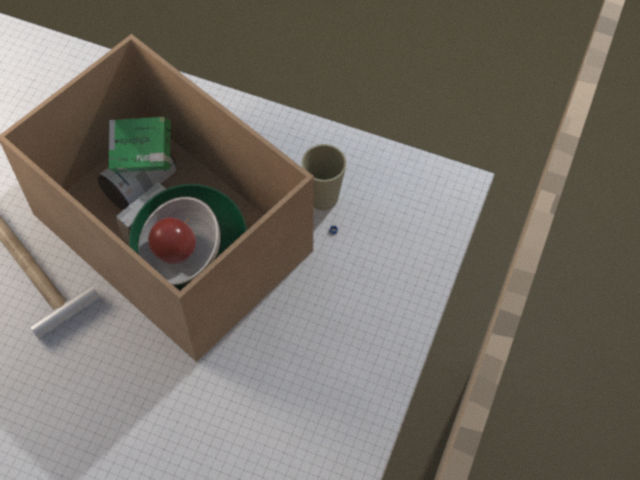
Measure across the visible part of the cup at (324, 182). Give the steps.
Real span ≈ 10.9 cm
Opposite edges: (324, 144), (324, 209)
Span in the image = 209 - 144 = 65 px
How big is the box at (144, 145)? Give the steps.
Real span ≈ 9.5 cm
Opposite edges: (109, 145), (169, 145)
Span in the image = 169 - 109 = 60 px
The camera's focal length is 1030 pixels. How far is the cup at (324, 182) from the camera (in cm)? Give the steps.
Distance from the camera = focal length × real span / span in the image = 1030 × 10.9 / 65 = 172.7 cm
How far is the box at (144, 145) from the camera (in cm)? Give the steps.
Distance from the camera = focal length × real span / span in the image = 1030 × 9.5 / 60 = 163.1 cm
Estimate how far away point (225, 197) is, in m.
1.590
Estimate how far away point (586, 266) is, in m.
2.539
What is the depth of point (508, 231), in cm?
258.6
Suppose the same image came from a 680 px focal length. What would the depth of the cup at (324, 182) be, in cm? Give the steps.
Distance from the camera = focal length × real span / span in the image = 680 × 10.9 / 65 = 114.0 cm
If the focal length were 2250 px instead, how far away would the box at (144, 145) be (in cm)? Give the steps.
Distance from the camera = focal length × real span / span in the image = 2250 × 9.5 / 60 = 356.2 cm
